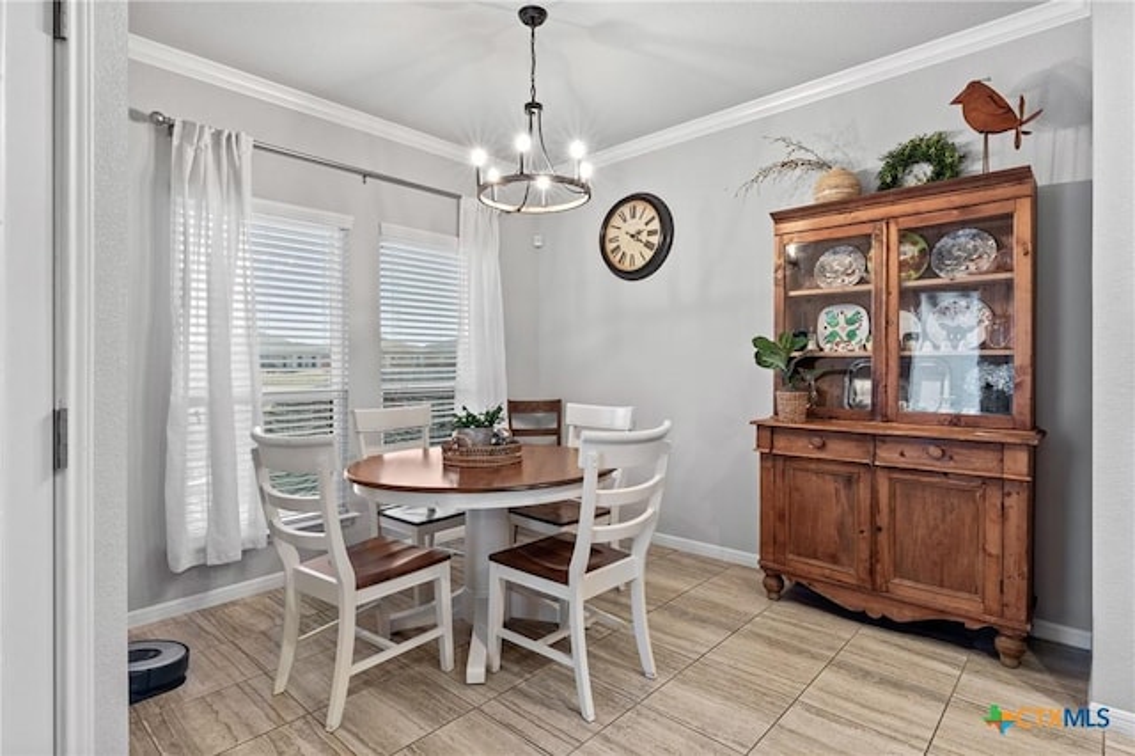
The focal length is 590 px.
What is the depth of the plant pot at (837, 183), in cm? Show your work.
Edge pixels: (813, 185), (862, 185)
True span ≈ 25.0 cm
Apparent span = 862 - 813 = 49 px
Distance from the camera = focal length · true span / apparent span = 590 · 25.0 / 49 = 301.0 cm
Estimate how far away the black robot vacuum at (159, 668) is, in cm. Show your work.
Edge pixels: (140, 640), (140, 702)
True span ≈ 24.1 cm
Apparent span = 702 - 640 = 62 px
Distance from the camera = focal length · true span / apparent span = 590 · 24.1 / 62 = 229.3 cm
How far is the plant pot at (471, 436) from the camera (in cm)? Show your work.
Edge pixels: (453, 437), (493, 436)
True span ≈ 17.9 cm
Apparent span = √((493 - 453)² + (437 - 436)²) = 40 px
Distance from the camera = focal length · true span / apparent span = 590 · 17.9 / 40 = 264.0 cm
